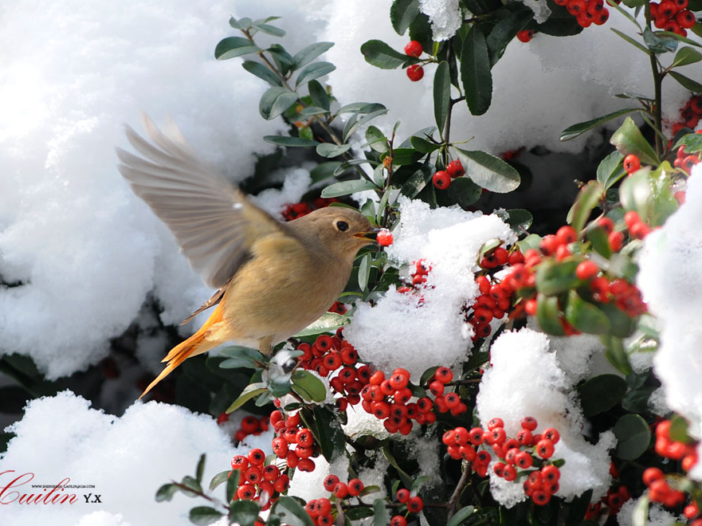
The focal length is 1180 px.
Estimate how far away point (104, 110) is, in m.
0.685
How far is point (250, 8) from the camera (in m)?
0.759
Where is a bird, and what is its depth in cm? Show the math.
Location: (242, 249)
Opposite edges: (115, 148), (321, 313)
Size in pixels = √((321 − 115)² + (313 − 148)²) = 264 px
Actual size ≈ 12.8 cm
Distance from the camera = focal length × actual size ÷ size in pixels = 1180 × 12.8 ÷ 264 = 57.2 cm
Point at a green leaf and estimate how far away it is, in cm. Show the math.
Location: (476, 72)
Opposite edges: (473, 28), (479, 114)
Size in pixels = √((479 − 473)² + (114 − 28)²) = 86 px
Actual size ≈ 4.2 cm
Distance from the camera = focal length × actual size ÷ size in pixels = 1180 × 4.2 ÷ 86 = 57.6 cm
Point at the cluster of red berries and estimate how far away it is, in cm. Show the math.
Location: (523, 457)
Opposite edges: (452, 430), (558, 486)
Size in pixels = √((558 − 452)² + (486 − 430)²) = 120 px
Actual size ≈ 4.8 cm
Distance from the camera = focal length × actual size ÷ size in pixels = 1180 × 4.8 ÷ 120 = 47.2 cm
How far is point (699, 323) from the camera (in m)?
0.401
